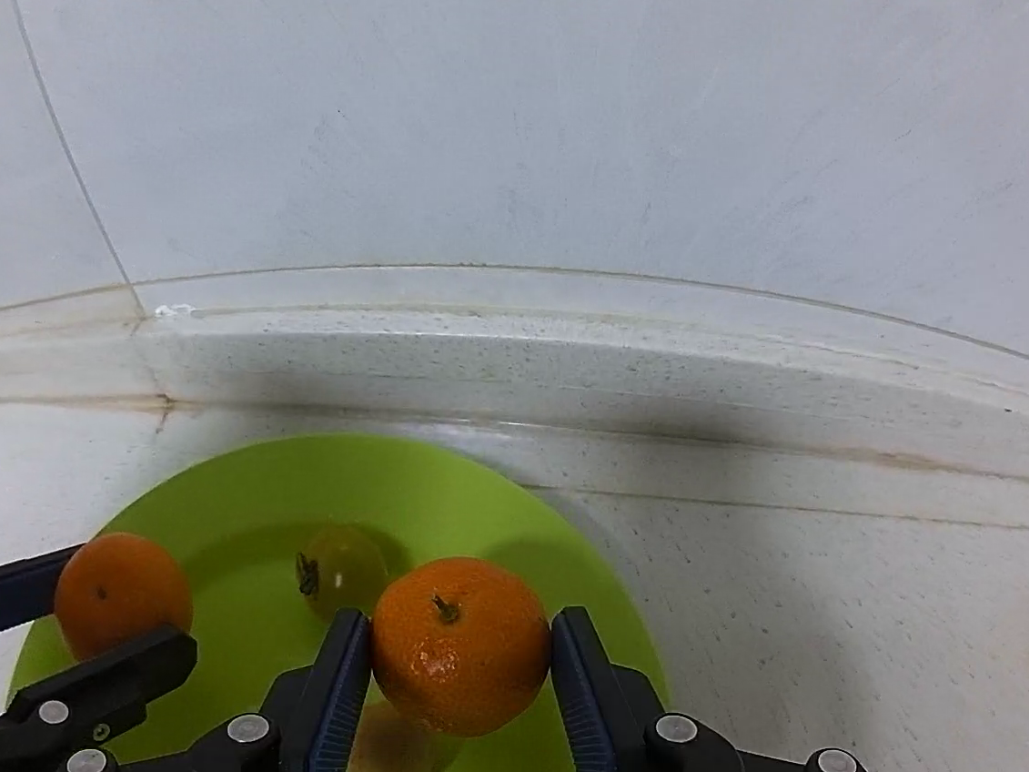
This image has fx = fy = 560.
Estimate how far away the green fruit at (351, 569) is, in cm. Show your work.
Physical size ≈ 2.7 cm
Endpoints: (296, 578), (385, 564)
Size in pixels = √((385 - 296)² + (578 - 564)²) = 90 px
Distance = focal length · physical size / size in pixels = 560 · 2.7 / 90 = 16.8 cm
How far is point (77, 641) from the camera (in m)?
0.119
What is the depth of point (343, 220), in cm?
17.5
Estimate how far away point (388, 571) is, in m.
0.174
